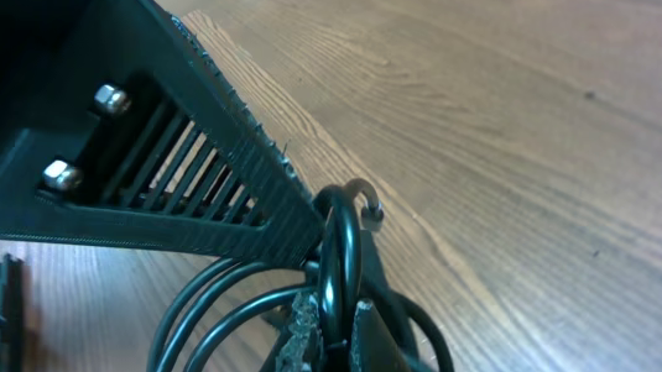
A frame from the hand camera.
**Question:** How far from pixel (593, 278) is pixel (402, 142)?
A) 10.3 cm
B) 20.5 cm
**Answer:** B

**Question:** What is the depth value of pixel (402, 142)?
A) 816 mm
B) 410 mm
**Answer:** B

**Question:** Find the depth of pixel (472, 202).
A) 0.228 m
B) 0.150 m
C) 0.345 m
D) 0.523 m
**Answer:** C

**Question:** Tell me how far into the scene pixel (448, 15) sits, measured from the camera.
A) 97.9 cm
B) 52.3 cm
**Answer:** B

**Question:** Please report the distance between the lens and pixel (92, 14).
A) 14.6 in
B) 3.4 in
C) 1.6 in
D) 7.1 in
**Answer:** B

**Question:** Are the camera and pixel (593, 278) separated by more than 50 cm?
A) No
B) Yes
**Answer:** A

